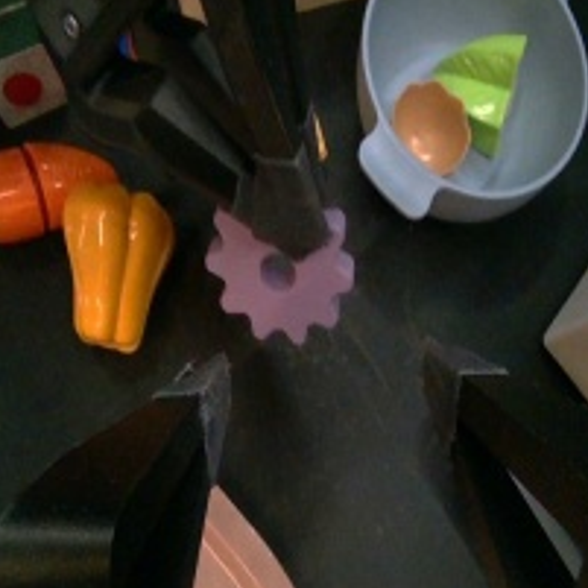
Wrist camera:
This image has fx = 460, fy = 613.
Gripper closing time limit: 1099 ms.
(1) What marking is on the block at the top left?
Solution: It has a red dot on a pale face.
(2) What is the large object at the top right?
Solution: It is a pale blue bowl with a couple of toy-like items inside.
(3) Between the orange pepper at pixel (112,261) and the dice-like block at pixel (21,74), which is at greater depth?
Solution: The dice-like block
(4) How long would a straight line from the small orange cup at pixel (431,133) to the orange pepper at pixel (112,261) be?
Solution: 14.0 cm
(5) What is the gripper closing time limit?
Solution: 1099 ms
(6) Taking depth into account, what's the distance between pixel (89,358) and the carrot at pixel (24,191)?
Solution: 5.8 cm
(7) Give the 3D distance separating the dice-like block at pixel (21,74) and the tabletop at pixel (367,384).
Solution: 18.1 cm
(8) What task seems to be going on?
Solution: The gripper seems to be picking up or placing a purple gear-shaped piece.
